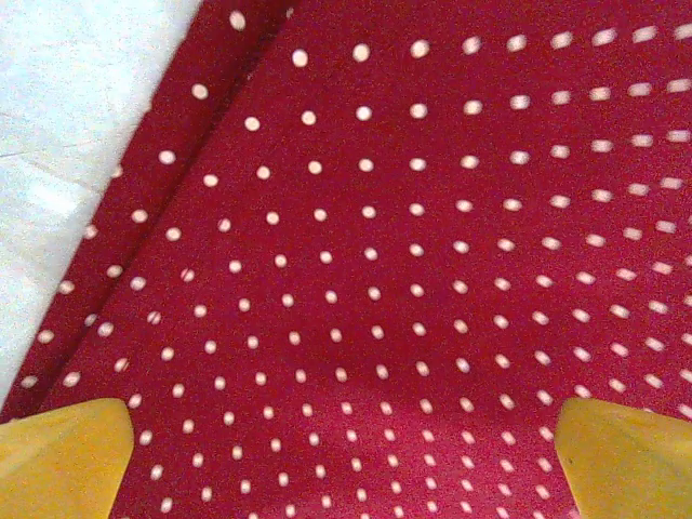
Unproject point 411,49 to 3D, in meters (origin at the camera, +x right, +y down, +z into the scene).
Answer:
(0.016, -0.049, 0.097)

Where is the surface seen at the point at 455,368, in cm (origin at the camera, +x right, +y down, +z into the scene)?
(3.6, 3.3, 13.2)

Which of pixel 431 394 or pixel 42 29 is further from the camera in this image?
pixel 431 394

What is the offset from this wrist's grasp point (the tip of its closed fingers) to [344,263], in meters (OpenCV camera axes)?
(0.000, -0.035, 0.024)

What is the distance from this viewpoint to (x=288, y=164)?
103mm

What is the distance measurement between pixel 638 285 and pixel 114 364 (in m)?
0.154

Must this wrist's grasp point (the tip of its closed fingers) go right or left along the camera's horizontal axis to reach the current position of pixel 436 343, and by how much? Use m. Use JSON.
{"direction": "right", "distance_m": 0.028}

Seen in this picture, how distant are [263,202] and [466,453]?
0.346ft

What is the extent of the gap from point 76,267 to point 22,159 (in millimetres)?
27

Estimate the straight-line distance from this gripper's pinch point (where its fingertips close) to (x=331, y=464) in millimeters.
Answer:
57

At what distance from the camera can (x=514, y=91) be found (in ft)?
0.345

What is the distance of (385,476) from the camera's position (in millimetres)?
142

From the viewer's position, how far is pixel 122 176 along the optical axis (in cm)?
9.8

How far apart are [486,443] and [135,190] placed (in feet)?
0.426

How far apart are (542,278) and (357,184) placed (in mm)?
62

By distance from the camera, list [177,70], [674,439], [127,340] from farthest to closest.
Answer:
1. [127,340]
2. [177,70]
3. [674,439]

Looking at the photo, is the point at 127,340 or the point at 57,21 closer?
the point at 57,21

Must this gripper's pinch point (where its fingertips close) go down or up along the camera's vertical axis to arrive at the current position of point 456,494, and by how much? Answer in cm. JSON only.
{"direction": "down", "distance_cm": 4.5}

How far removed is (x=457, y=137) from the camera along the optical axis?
108mm

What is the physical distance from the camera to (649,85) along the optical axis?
0.109m

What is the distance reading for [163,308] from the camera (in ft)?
0.372

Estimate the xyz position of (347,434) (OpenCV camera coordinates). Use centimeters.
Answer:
(0.3, 5.6, 13.6)

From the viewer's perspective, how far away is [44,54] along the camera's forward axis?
0.086 metres

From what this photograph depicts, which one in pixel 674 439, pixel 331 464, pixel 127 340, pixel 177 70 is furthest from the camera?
pixel 331 464

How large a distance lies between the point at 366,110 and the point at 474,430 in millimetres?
106

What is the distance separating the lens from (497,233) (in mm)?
118

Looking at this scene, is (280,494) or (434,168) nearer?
(434,168)
